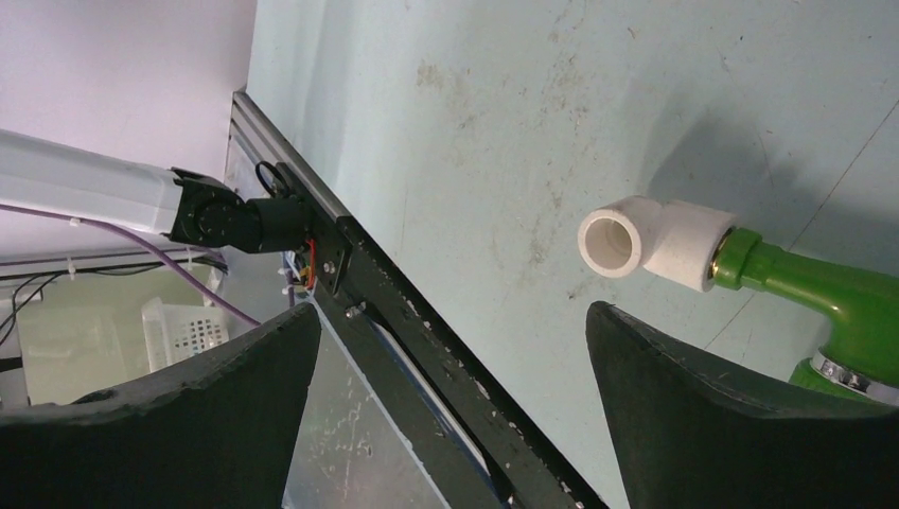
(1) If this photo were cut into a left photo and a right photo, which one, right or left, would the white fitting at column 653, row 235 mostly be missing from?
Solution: left
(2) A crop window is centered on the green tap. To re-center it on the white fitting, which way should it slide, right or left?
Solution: left
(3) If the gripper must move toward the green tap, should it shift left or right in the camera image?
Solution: right
